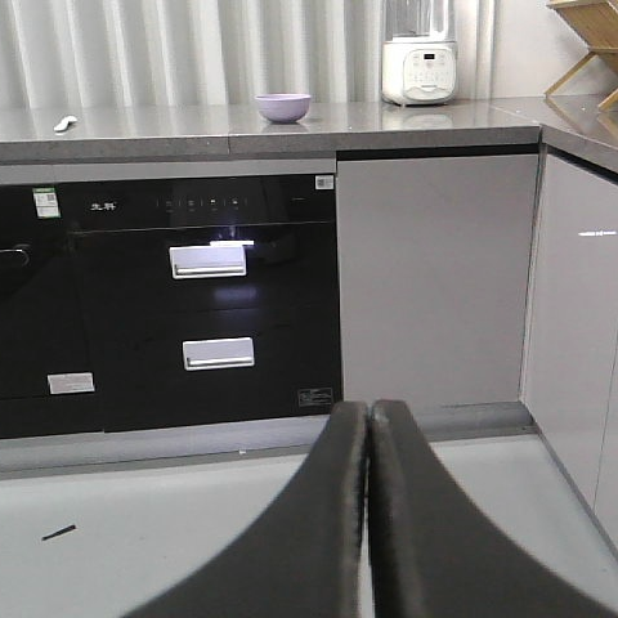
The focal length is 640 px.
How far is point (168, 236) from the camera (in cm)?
141.3
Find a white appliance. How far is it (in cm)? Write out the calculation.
Pixel: (419, 71)
Opposite edges: (383, 52), (456, 52)
Size in pixels = 456 − 383 = 73 px
Physical size ≈ 20.3 cm
Depth = focal length × physical size / size in pixels = 640 × 20.3 / 73 = 178.0 cm
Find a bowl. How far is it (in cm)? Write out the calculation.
Pixel: (278, 108)
Opposite edges: (258, 108), (308, 108)
Size in pixels = 308 − 258 = 50 px
Physical size ≈ 11.4 cm
Depth = focal length × physical size / size in pixels = 640 × 11.4 / 50 = 145.9 cm
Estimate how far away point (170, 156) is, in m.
1.349
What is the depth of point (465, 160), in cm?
142.0
